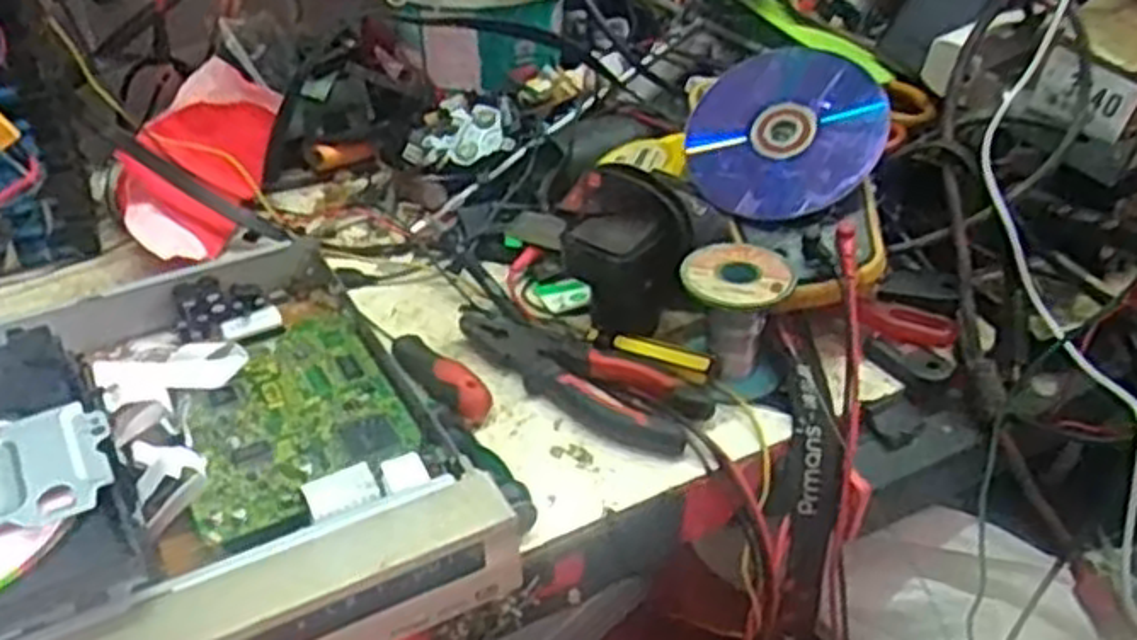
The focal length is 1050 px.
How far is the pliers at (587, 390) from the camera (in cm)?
58.5
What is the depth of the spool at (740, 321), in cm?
57.7
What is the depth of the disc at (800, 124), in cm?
61.6
